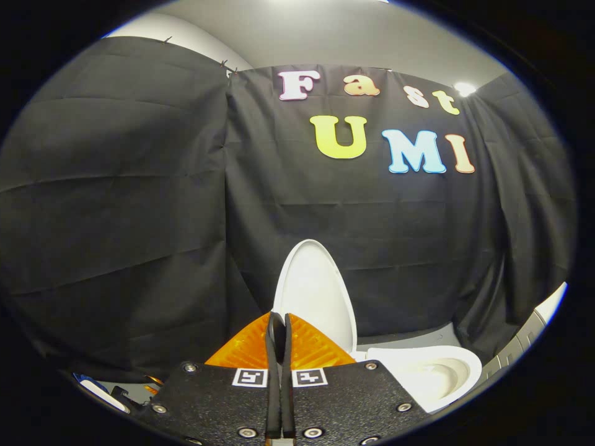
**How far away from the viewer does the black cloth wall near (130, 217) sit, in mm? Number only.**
520

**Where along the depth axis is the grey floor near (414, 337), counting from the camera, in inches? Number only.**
34.1

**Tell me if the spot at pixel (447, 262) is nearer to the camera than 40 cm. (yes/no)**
no

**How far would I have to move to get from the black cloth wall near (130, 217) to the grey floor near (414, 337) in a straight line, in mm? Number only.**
1536

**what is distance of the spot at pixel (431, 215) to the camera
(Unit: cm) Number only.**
94.3

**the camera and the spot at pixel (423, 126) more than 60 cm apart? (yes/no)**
yes

